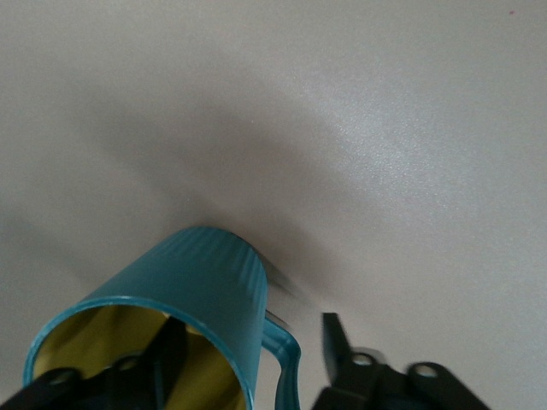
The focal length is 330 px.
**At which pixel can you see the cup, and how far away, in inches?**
column 184, row 317, 4.2 in

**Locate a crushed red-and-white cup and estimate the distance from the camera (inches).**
This photo doesn't show any crushed red-and-white cup.

